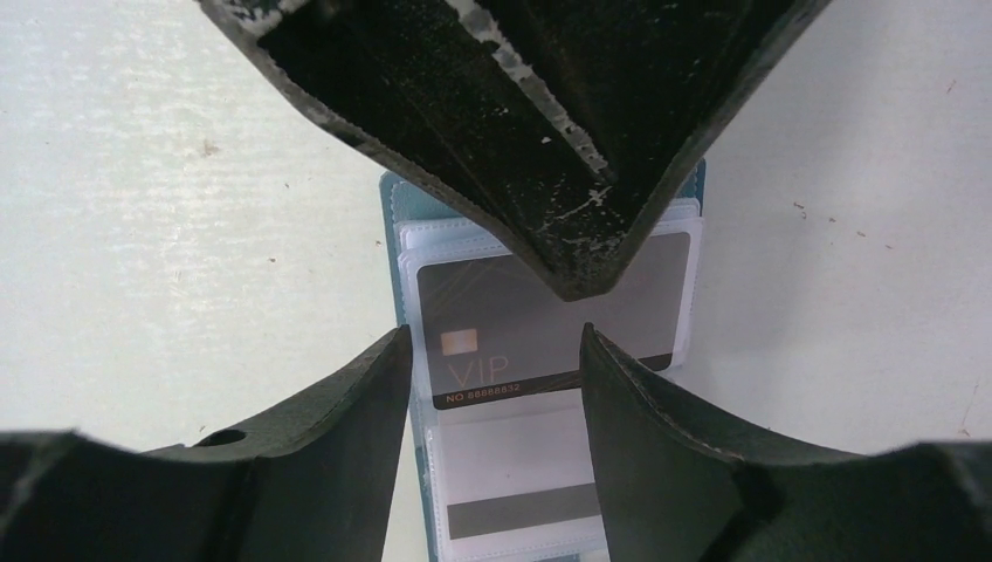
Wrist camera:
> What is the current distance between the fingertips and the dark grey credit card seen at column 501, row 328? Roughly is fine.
~0.01m
